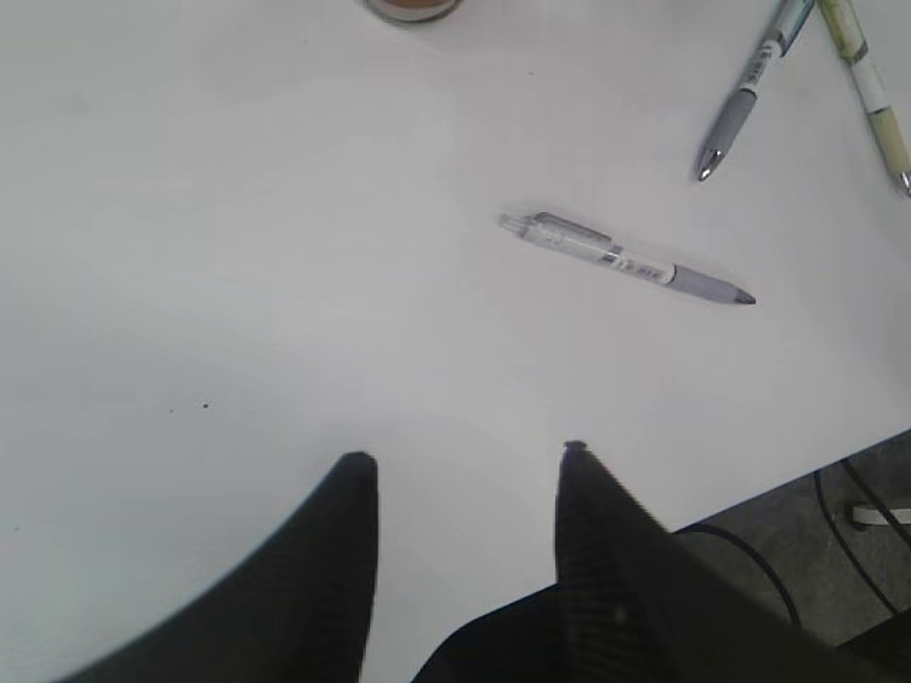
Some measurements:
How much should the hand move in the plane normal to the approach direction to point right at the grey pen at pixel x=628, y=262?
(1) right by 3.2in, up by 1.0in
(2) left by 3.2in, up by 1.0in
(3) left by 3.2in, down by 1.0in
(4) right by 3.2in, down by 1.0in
4
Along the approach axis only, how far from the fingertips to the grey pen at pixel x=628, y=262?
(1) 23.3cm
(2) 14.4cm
1
